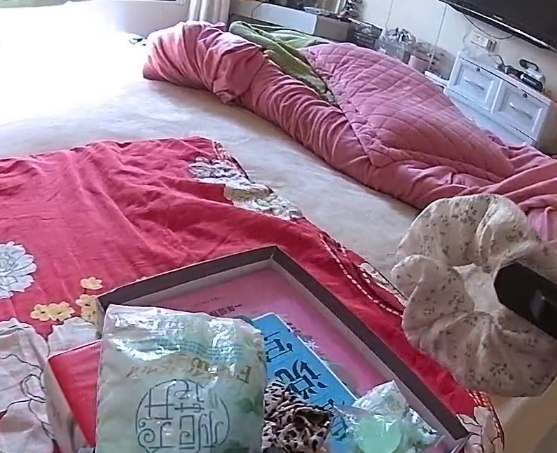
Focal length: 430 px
**Give the depth of point column 80, row 35 relative to the camera. Answer in inches.**
Approximately 98.6 in.

**Please report the distance between the lens and point column 186, row 109. Answer in inches.**
Approximately 38.8 in.

**Distance from point column 164, row 5 to point column 284, row 306 (inches)?**
Approximately 118.1 in.

**Looking at this photo, what's the depth of point column 127, row 49 (inches)?**
Approximately 62.7 in.

